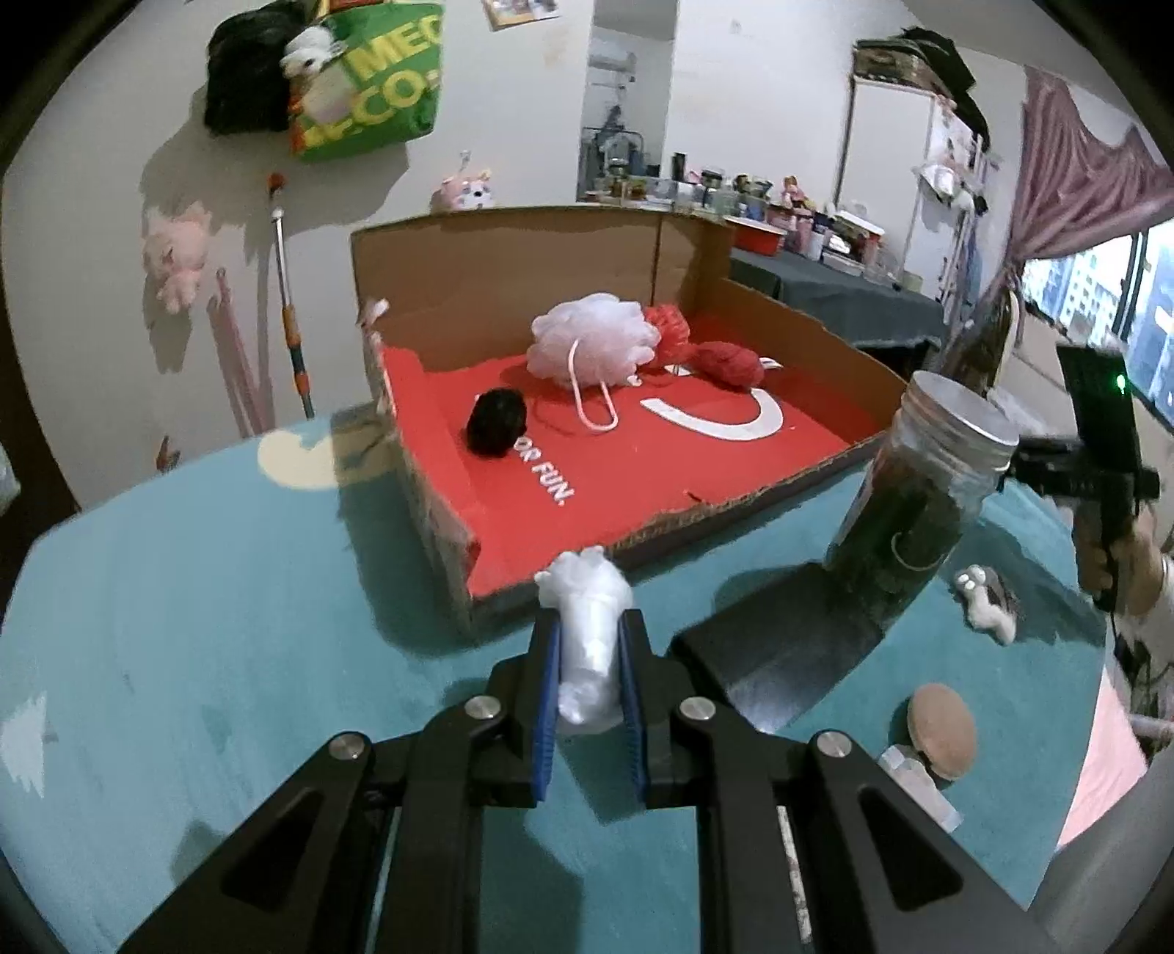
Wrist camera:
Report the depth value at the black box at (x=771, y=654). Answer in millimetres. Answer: 115 millimetres
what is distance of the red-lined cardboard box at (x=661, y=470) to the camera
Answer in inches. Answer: 10.7 inches
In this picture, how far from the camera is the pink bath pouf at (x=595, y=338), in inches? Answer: 11.7 inches
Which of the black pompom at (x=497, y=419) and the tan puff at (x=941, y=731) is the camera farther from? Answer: the black pompom
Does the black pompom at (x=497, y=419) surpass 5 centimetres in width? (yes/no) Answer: no
